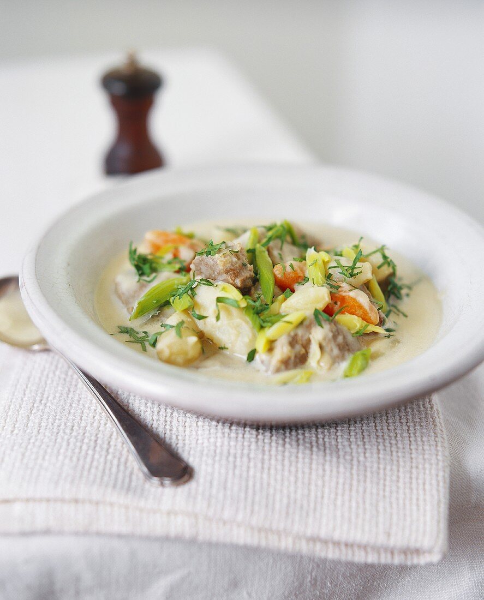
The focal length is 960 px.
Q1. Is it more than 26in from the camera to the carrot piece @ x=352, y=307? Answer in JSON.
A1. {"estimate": false}

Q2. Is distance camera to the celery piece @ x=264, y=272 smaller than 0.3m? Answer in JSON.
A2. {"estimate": false}

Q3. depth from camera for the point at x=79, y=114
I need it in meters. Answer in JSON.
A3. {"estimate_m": 0.903}

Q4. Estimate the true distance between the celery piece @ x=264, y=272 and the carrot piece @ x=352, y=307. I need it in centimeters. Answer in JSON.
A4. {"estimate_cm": 5.1}

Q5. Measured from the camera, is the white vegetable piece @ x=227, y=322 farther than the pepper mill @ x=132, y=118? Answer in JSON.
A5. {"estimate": false}

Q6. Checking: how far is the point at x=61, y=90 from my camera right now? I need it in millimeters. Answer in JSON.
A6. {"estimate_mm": 956}

